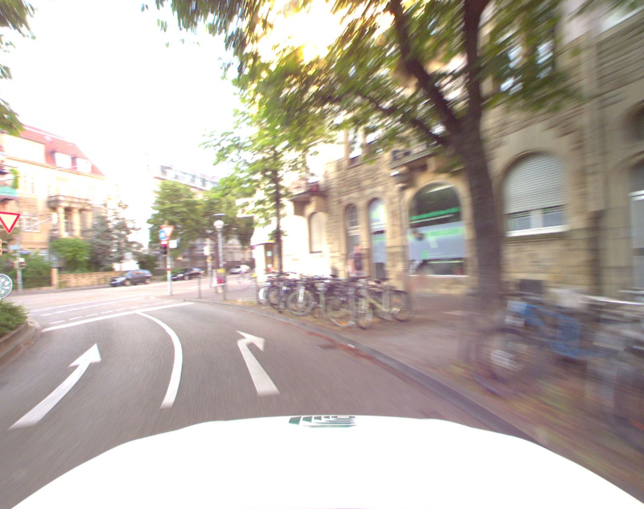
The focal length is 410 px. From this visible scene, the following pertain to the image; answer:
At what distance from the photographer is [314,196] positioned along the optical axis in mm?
18988

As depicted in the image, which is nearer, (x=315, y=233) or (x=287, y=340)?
(x=287, y=340)

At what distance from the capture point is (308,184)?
62.2 feet

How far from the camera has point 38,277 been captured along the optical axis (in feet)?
126

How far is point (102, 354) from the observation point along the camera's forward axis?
7673 millimetres

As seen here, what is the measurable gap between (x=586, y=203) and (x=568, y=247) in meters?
1.03

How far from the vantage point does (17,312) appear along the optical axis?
10836 mm

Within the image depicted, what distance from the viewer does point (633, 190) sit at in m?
8.23

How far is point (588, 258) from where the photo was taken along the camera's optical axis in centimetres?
883

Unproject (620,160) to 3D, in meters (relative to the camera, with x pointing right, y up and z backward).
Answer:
(5.89, 1.82, -8.20)

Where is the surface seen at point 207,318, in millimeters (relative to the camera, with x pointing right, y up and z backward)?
(-3382, -1859, -11926)

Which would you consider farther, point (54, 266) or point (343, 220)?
point (54, 266)

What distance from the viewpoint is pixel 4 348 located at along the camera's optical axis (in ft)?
28.0

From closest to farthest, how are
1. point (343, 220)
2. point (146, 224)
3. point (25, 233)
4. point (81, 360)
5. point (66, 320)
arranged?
point (81, 360), point (66, 320), point (343, 220), point (25, 233), point (146, 224)

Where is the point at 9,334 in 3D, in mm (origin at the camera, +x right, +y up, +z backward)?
(-7260, -1831, -9357)

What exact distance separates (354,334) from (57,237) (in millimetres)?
48133

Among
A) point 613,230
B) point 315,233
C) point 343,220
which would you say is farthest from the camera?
point 315,233

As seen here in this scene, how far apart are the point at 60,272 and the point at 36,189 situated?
945cm

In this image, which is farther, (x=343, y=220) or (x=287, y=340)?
(x=343, y=220)

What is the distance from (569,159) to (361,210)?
29.2 ft

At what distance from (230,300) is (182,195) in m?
39.8

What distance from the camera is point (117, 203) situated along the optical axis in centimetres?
4845

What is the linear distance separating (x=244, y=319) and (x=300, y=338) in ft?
12.4
